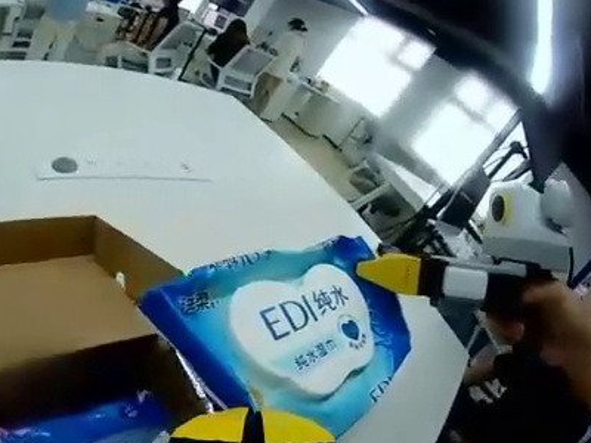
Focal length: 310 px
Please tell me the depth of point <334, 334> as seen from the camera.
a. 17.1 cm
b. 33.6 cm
a
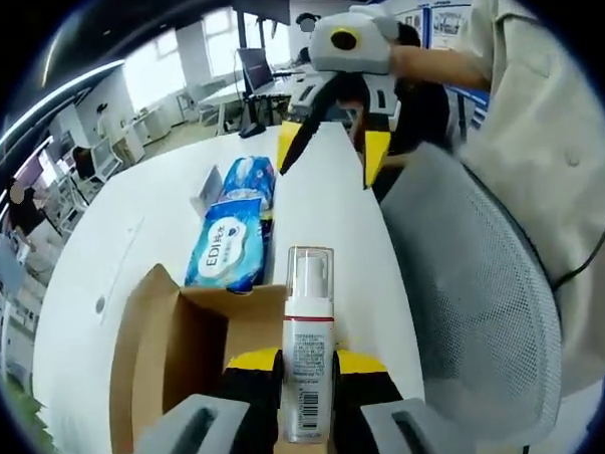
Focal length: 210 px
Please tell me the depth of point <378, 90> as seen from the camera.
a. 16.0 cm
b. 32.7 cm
a
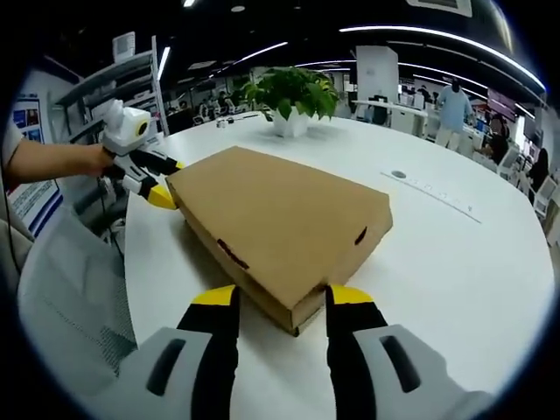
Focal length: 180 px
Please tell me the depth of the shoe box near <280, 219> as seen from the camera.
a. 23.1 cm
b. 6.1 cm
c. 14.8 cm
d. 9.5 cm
c
